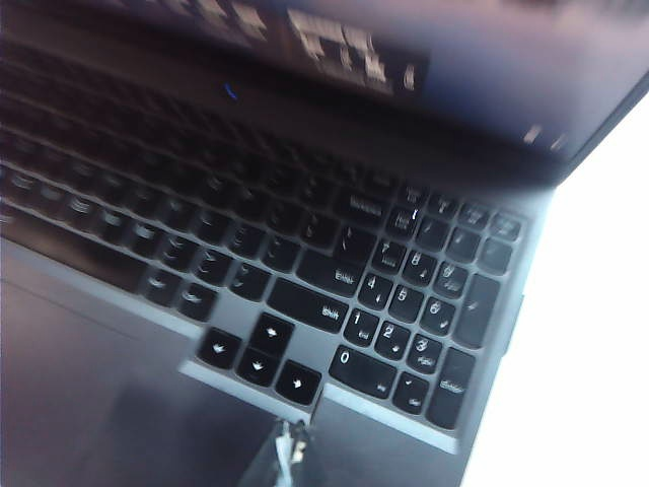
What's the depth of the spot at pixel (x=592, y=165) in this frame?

25.1cm

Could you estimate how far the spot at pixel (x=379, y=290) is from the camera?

22.2cm

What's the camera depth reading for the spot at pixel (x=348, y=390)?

21.4cm

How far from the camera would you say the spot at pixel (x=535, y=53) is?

16.5cm

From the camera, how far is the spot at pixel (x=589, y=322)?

23.1cm

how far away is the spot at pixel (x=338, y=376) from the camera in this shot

21.4cm

